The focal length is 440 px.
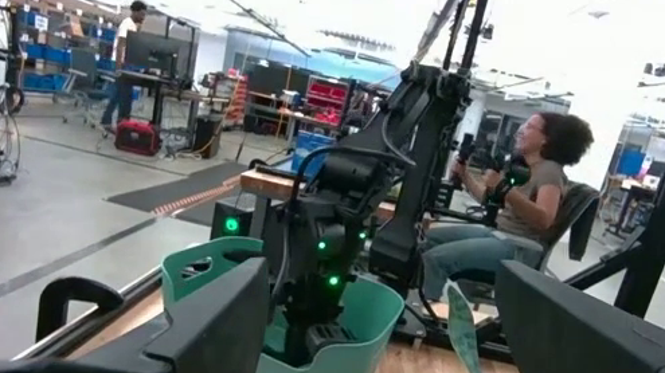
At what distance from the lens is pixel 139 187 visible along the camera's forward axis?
4295 millimetres

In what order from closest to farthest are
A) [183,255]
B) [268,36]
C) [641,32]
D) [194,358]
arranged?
[194,358] < [183,255] < [641,32] < [268,36]

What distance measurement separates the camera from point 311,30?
17.276 ft

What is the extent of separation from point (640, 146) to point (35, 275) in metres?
5.475

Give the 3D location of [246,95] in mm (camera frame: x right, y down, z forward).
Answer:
(-1079, -1140, 5613)

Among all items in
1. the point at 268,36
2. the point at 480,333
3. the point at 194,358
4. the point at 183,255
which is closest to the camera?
the point at 194,358

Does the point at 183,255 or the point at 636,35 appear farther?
the point at 636,35

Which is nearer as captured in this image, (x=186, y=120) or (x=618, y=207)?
(x=618, y=207)

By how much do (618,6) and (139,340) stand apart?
5.463 metres

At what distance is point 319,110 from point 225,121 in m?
1.275

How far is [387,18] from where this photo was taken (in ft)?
16.687

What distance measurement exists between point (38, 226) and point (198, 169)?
7.697ft

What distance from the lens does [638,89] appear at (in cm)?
441.6

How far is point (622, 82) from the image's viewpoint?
174.85 inches

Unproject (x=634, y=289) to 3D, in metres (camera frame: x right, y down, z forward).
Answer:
(0.461, 0.156, 0.628)

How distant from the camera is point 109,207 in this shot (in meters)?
3.612

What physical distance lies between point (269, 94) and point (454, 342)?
5510mm

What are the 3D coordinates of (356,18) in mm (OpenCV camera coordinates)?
(287, -1962, 5147)

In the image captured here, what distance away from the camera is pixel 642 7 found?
426.9cm

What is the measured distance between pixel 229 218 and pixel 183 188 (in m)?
2.163

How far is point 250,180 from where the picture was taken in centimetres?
176.7

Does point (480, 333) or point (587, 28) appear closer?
point (480, 333)

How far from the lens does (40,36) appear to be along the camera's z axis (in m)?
5.173
